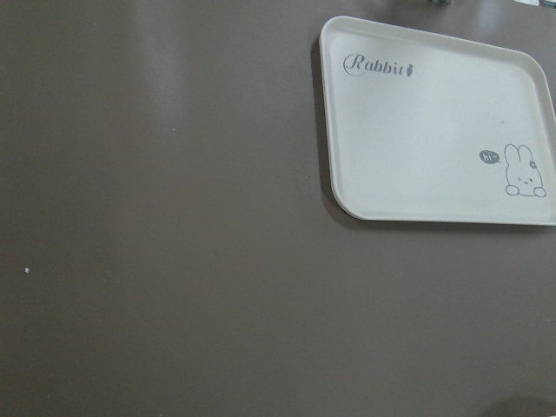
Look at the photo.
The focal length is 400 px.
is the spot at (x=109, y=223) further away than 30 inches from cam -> no
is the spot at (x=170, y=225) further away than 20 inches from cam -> no
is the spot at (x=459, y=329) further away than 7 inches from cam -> yes
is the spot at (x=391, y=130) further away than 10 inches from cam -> yes
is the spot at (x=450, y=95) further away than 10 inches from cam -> yes
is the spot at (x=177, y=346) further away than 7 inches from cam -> yes
